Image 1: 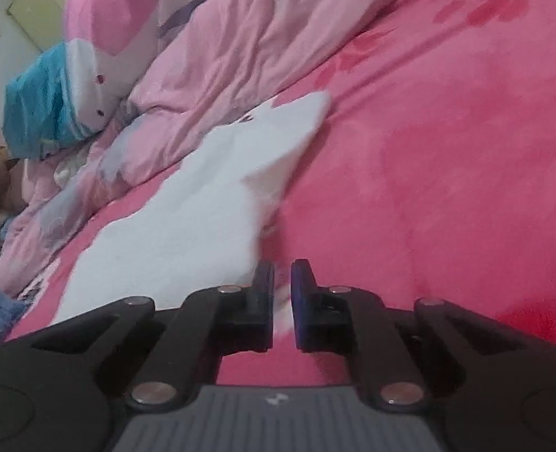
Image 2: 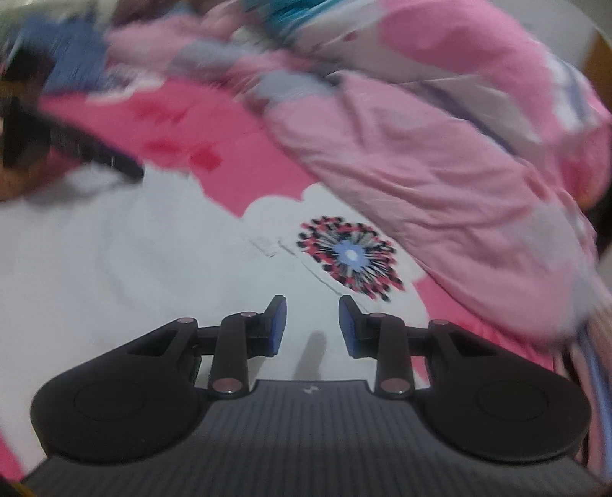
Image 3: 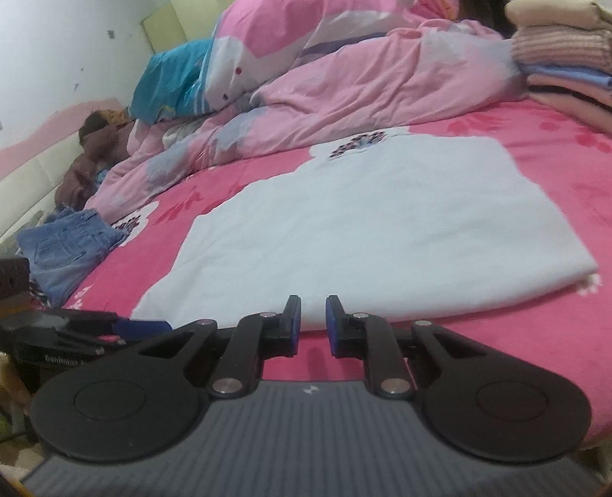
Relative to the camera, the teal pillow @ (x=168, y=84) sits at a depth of 0.705 m.
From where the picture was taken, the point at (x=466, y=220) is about 0.203 m away.
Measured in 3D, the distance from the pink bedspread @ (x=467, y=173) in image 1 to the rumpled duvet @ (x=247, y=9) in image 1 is 0.537 m.
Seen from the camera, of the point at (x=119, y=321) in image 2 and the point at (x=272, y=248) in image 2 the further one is the point at (x=272, y=248) in image 2.
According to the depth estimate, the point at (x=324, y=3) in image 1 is 0.531 m from the camera.
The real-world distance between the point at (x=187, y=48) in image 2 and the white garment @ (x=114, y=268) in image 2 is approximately 0.596 m.
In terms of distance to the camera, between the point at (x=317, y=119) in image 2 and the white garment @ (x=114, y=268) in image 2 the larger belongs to the point at (x=317, y=119) in image 2.
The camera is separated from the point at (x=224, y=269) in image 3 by 0.285 m.
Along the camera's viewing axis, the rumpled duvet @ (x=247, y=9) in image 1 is 0.599 m out.
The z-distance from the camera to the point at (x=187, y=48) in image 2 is 0.521 m.
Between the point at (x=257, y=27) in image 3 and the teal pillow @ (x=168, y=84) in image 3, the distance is 0.327 m.
